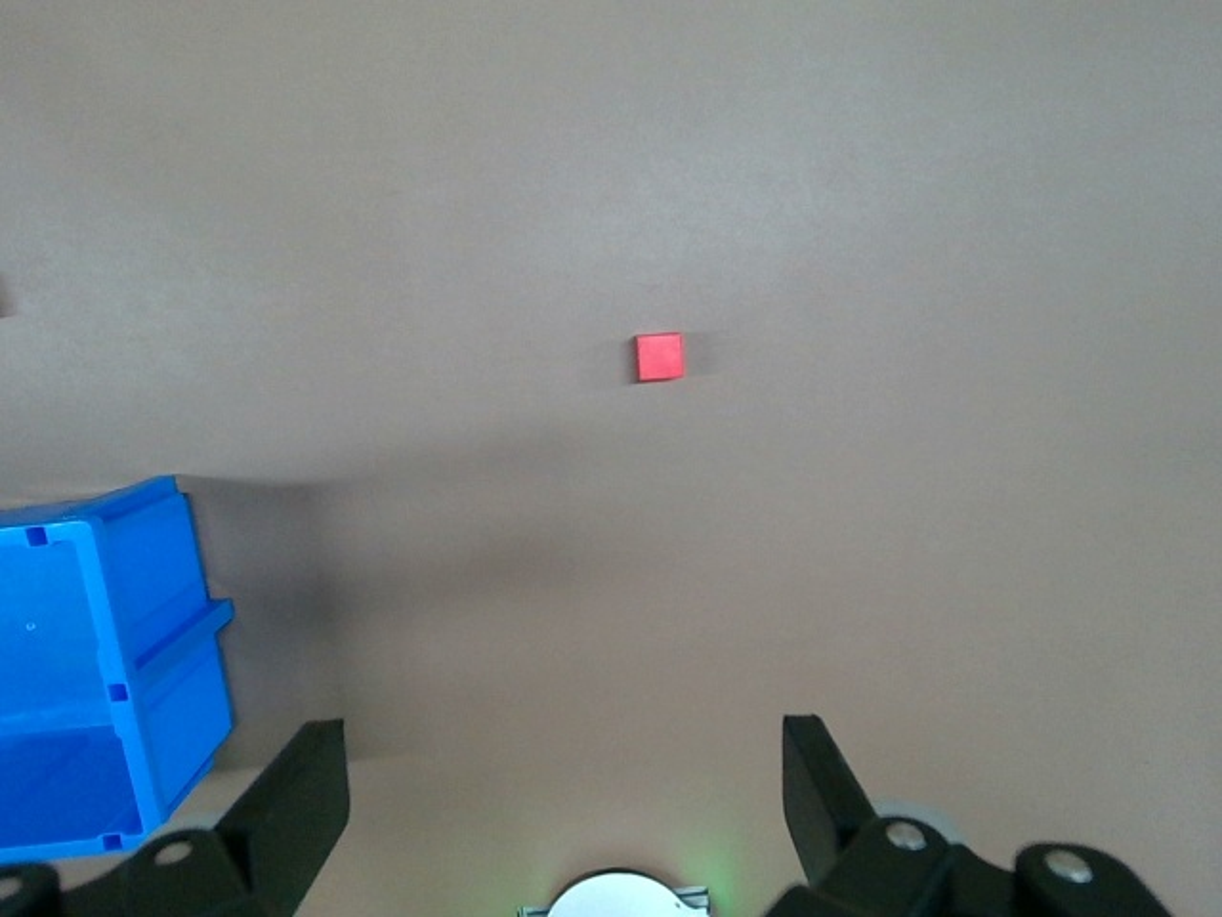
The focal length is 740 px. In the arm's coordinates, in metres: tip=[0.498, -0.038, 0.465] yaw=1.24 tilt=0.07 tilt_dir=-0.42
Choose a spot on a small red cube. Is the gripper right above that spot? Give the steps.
Small red cube: at (659, 352)
Spot straight below the gripper: (600, 428)
Offset right in the picture ≈ 0.047 m
Offset up in the picture ≈ 0.065 m
Picture right, in the arm's axes = (cos(yaw), sin(yaw)) = (cos(1.24), sin(1.24)) = (0.325, 0.946)
Picture up, in the arm's axes = (-sin(yaw), cos(yaw)) = (-0.946, 0.325)
Move = offset right · picture right + offset up · picture up = 0.047 · (0.325, 0.946) + 0.065 · (-0.946, 0.325) = (-0.046, 0.066) m
Target = tip + move = (0.498, -0.038) + (-0.046, 0.066) = (0.452, 0.028) m
Length of the move = √((-0.046)² + 0.066²) = 0.080 m
Lined up (within 0.02 m)? 0.080 ≥ 0.02, so no
